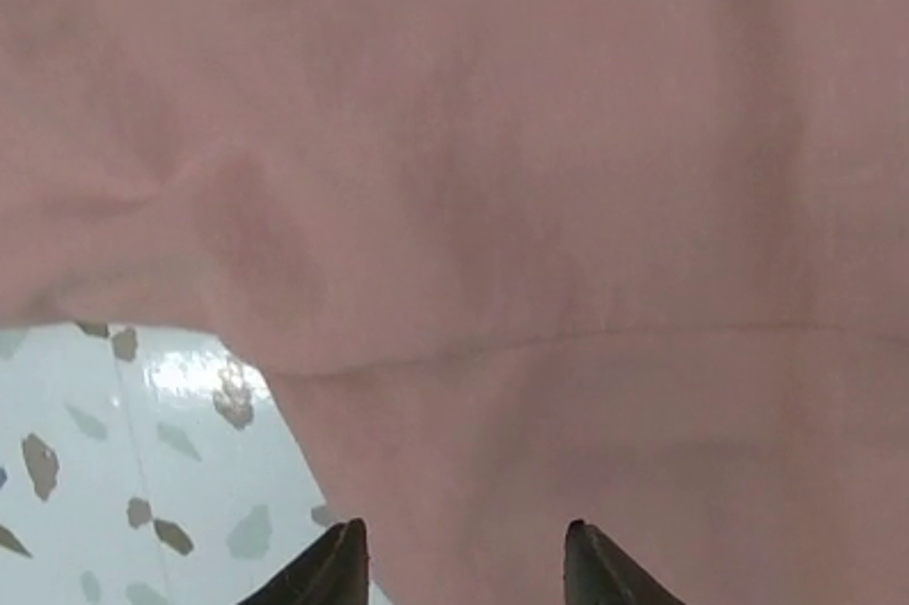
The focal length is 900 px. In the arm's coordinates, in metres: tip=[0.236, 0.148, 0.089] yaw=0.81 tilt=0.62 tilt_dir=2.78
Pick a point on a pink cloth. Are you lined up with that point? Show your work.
Pink cloth: at (724, 218)
Where the gripper would land if lowered straight down: (552, 414)
Error right in the image ≈ 0.037 m
Error up in the image ≈ 0.048 m
Image right, in the arm's axes = (cos(yaw), sin(yaw)) = (cos(0.81), sin(0.81)) = (0.689, 0.724)
Image up, in the arm's axes = (-sin(yaw), cos(yaw)) = (-0.724, 0.689)
Move = error right * image right + error up * image up = 0.037 * (0.689, 0.724) + 0.048 * (-0.724, 0.689) = (-0.009, 0.060) m
New position = tip + move = (0.236, 0.148) + (-0.009, 0.060) = (0.227, 0.208) m
Distance to move = sqrt((-0.009)^2 + 0.060^2) = 0.061 m
Lined up (within 0.02 m)? 0.061 >= 0.02, so no
